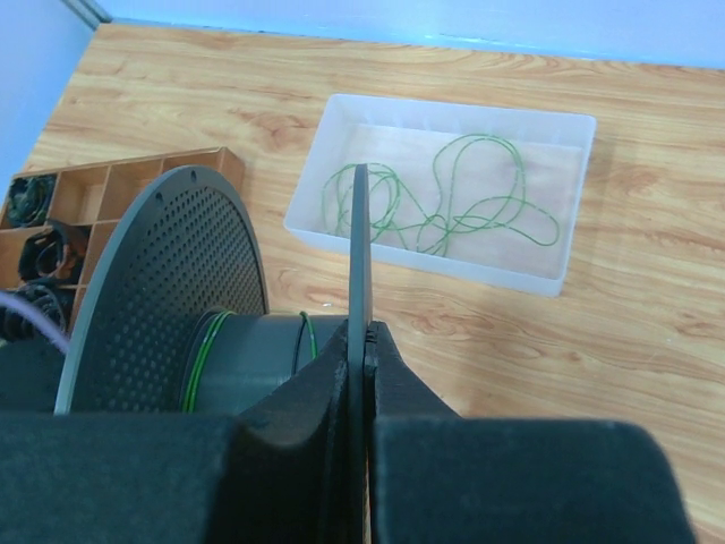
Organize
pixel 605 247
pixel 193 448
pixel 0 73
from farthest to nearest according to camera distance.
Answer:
pixel 0 73
pixel 605 247
pixel 193 448

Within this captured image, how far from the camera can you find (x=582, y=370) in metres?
0.443

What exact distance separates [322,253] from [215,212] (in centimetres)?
37.9

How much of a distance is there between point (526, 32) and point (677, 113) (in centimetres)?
18.7

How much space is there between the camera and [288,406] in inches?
3.29

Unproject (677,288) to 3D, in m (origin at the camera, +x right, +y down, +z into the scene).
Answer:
(0.294, 0.015, 0.437)

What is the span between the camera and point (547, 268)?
479 mm

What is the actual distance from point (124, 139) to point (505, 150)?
1.807 feet

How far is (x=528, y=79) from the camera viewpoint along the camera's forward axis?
0.553 m

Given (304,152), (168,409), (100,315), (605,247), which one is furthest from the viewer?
(304,152)

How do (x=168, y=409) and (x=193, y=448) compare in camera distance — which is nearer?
(x=193, y=448)

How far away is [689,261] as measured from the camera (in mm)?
441

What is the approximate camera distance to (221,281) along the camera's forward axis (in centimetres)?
19.2

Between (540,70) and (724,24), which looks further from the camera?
(540,70)

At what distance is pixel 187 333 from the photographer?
16.7cm

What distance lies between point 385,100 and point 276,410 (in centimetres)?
50.9

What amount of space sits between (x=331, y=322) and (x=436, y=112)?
410 mm

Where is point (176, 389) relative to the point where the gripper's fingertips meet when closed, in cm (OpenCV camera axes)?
(-6.1, 1.9, 1.0)

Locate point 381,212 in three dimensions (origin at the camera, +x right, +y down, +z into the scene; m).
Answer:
(0.022, -0.068, 0.555)

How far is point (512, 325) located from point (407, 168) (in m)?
0.217

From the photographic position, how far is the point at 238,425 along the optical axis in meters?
0.037

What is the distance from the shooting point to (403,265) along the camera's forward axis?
52.7 centimetres

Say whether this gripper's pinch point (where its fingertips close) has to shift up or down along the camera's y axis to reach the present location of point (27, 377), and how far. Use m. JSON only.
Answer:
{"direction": "down", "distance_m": 0.054}

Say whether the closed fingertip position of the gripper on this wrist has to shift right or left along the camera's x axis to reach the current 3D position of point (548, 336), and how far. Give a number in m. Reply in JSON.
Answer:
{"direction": "right", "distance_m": 0.179}

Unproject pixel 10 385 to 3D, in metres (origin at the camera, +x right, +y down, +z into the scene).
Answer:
(-0.236, 0.076, 0.336)

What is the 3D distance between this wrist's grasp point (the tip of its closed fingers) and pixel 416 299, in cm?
37.0
